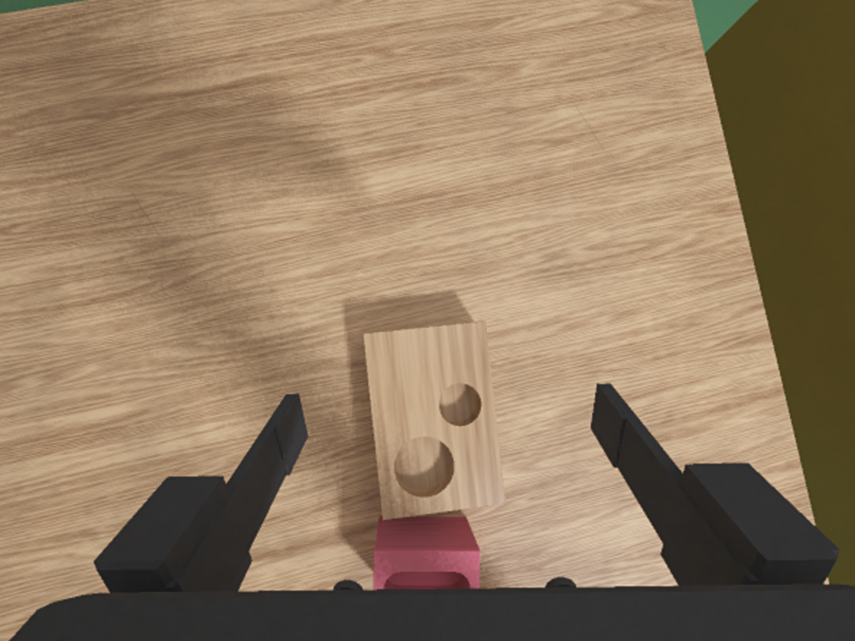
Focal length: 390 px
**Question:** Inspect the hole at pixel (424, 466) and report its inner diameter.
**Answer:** 0.04 meters

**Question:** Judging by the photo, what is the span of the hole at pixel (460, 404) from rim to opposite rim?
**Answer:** 0.03 meters

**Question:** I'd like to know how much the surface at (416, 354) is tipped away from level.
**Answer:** 0°

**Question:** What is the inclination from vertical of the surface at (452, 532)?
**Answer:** 0°

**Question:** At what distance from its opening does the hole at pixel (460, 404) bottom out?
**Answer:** 0.02 meters

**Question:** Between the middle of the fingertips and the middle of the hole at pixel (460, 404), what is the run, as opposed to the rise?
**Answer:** 0.03 meters

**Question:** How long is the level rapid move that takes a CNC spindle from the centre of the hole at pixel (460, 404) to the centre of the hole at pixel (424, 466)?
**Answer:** 0.05 meters

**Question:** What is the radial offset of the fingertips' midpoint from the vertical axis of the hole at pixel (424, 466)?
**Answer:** 0.06 meters

